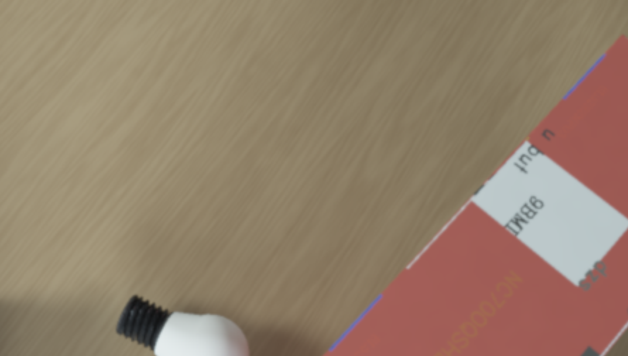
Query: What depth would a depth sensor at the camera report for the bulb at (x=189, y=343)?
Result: 52.4 centimeters.
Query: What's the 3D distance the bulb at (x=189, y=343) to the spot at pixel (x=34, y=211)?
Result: 14.5 centimeters.
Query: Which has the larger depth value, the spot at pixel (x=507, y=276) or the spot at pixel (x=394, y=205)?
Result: The spot at pixel (x=394, y=205).
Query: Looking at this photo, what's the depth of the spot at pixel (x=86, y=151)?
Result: 60.9 centimeters.
